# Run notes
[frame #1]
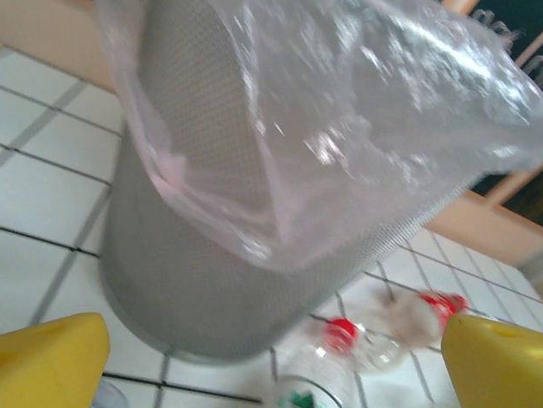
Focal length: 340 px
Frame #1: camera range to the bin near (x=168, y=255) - 224 mm
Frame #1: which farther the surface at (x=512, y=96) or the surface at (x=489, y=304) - the surface at (x=489, y=304)
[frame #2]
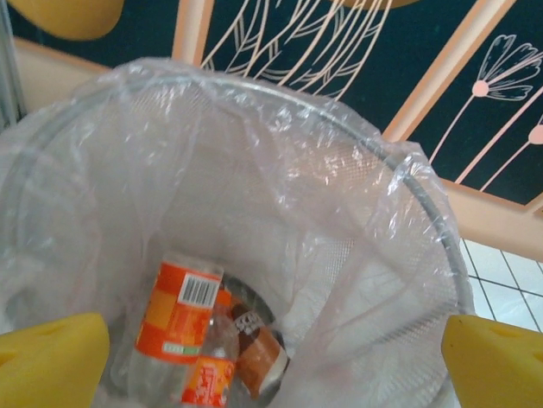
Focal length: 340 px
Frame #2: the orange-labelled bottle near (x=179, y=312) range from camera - 280 mm
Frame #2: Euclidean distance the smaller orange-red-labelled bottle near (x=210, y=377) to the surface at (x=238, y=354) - 50 mm
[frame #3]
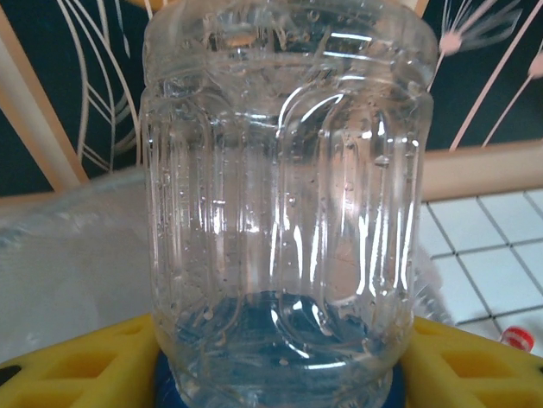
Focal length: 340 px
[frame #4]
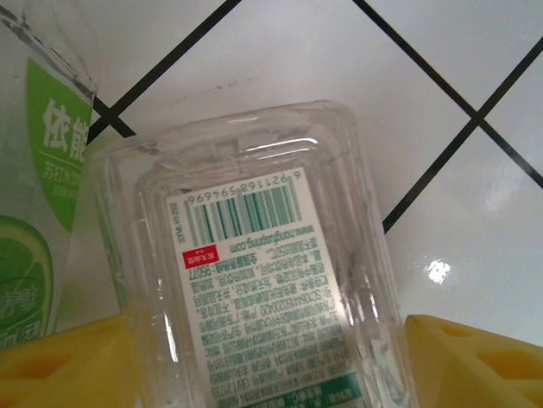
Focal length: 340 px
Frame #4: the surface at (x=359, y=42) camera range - 133 mm
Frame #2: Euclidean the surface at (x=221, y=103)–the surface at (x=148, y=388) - 244 mm
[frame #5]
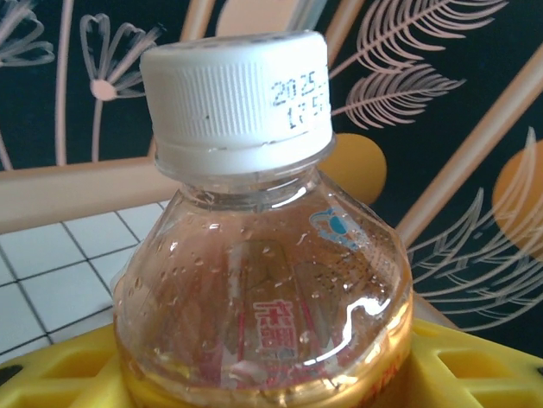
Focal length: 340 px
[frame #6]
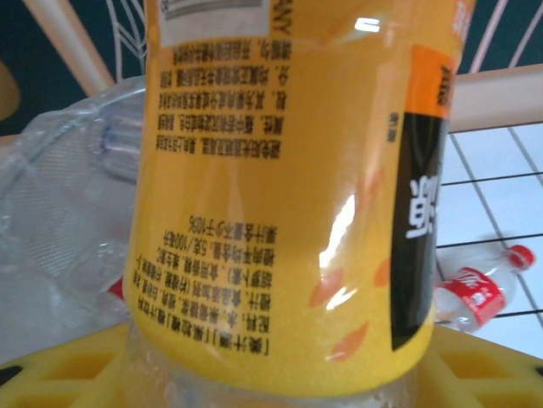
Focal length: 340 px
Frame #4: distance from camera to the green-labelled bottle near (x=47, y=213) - 87 mm
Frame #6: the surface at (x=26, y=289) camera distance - 219 mm
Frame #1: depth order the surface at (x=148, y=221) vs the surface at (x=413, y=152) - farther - the surface at (x=148, y=221)
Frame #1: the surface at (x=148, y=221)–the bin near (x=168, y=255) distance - 27 mm
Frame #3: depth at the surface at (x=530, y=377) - 60 mm
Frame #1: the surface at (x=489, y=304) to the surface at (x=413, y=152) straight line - 639 mm
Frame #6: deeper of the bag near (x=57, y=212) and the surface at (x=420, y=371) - the bag near (x=57, y=212)
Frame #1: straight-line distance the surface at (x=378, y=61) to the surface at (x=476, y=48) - 35 mm
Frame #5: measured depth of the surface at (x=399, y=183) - 688 mm
